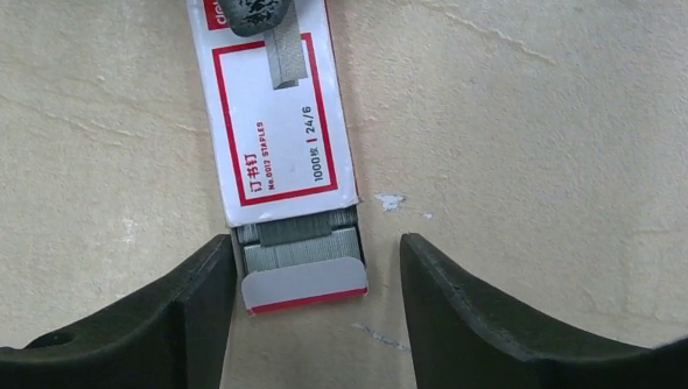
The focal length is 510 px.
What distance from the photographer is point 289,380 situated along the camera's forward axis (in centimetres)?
15.7

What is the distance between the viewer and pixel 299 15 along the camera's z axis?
133mm

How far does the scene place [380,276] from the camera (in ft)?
0.51

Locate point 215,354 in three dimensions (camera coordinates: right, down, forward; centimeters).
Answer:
(-3.0, 3.7, 11.7)

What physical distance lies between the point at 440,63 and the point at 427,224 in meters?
0.05

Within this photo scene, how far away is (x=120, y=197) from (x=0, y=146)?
1.54 inches

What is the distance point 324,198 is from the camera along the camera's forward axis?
0.14 meters

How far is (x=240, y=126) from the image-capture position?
135 millimetres

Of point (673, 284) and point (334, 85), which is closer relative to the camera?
point (334, 85)

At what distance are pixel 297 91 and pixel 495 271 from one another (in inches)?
3.22

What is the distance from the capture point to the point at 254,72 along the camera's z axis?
13.4 centimetres

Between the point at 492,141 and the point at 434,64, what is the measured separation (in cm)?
2.9

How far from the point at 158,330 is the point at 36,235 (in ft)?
0.32

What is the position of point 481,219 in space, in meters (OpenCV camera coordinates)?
(0.042, 0.008, 0.157)

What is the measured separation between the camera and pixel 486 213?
6.18 inches

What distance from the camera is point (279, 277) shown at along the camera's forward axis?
0.14 m

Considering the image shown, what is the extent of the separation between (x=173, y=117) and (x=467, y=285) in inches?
3.88

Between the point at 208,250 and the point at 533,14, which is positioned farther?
the point at 533,14

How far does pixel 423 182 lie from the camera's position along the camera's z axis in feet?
0.51

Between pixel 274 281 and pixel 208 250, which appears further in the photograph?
pixel 274 281

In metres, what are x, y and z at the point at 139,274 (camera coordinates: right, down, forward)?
(-0.062, 0.024, 0.152)
